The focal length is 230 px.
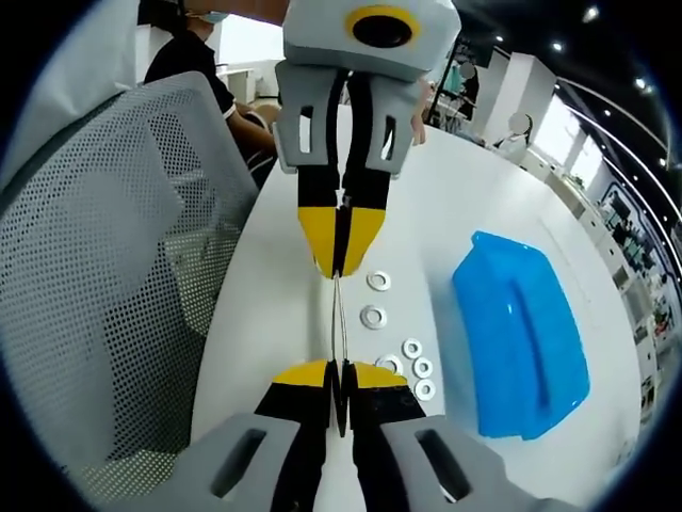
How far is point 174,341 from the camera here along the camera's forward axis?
0.14 meters

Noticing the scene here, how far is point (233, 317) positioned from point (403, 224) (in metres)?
0.19

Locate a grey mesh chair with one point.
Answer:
(118, 245)

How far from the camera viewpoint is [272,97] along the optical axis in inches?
132.35

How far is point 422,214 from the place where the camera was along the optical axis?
0.26 m

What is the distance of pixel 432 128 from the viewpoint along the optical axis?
635mm

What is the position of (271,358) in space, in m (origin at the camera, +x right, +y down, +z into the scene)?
(-0.045, 0.061, 0.127)

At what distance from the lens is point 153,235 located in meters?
0.14

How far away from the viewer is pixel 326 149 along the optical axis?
0.352 feet

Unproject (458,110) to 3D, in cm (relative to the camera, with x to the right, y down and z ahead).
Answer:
(125.0, -162.9, 179.2)

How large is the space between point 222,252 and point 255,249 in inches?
2.06

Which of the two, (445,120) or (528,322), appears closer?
(528,322)

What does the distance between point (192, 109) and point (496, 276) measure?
0.29 meters

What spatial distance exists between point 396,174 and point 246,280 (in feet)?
0.42

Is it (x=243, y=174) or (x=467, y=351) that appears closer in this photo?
(x=467, y=351)

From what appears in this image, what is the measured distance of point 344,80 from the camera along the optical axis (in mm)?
97

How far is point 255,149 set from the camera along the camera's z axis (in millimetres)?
662

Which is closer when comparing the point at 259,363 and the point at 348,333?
the point at 259,363
